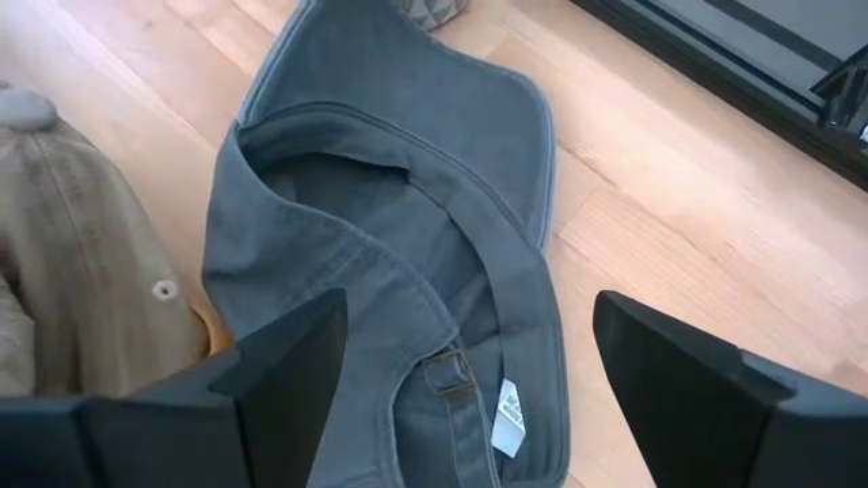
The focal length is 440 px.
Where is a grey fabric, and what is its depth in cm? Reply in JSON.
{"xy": [381, 197], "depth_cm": 24.8}
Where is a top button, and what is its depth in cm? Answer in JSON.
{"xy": [29, 113], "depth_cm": 14.9}
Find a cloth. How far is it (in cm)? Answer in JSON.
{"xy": [101, 327], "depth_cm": 15.9}
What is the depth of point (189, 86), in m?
0.280
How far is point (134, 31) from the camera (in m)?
0.293
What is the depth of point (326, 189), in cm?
23.7
